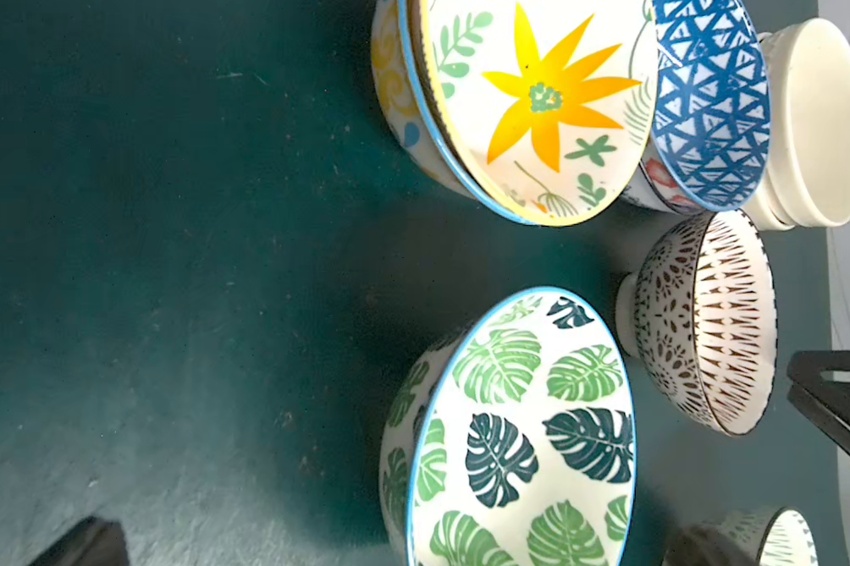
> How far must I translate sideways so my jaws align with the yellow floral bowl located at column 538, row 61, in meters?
right 0.058
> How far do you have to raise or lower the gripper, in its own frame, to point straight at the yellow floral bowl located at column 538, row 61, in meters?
up 0.042
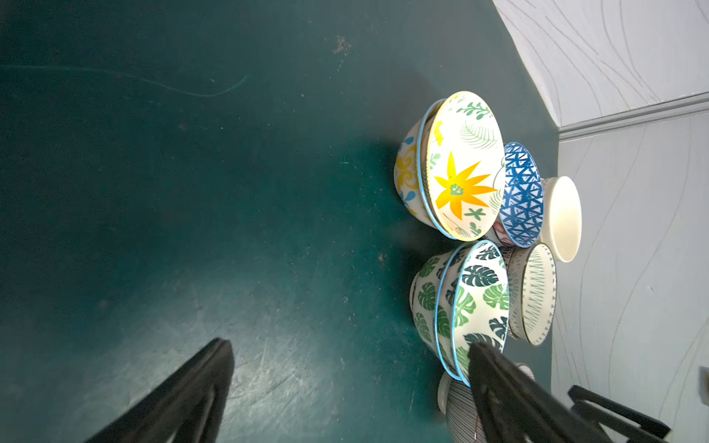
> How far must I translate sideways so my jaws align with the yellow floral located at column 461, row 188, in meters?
right 0.116
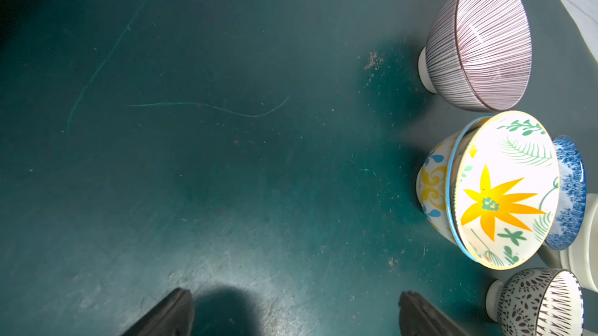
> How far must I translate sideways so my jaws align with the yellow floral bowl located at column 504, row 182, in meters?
right 0.199
